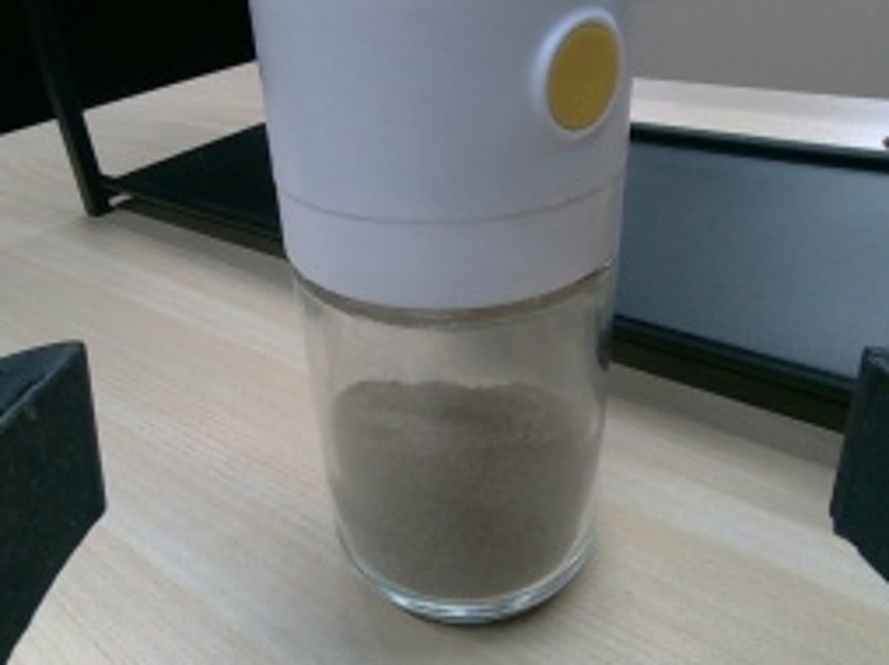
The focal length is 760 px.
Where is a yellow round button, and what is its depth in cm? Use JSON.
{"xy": [586, 61], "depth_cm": 10.4}
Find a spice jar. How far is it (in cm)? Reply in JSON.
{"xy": [439, 36], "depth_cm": 10.0}
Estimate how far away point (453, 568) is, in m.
0.156
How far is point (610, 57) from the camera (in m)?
0.107
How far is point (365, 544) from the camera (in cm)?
16.9
